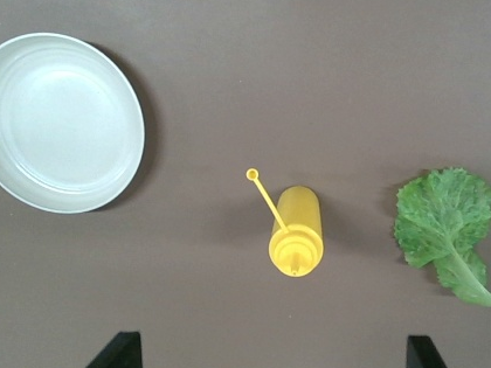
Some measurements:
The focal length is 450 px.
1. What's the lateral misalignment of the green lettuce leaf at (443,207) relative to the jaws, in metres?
0.166 to the right
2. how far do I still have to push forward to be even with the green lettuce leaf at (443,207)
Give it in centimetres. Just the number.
34.4
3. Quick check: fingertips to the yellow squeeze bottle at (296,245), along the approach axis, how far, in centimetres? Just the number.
21.8
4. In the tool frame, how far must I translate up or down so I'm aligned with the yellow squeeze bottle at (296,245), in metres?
0.021 down
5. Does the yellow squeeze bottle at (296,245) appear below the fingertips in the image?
no
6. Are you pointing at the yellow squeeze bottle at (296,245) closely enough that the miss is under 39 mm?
yes
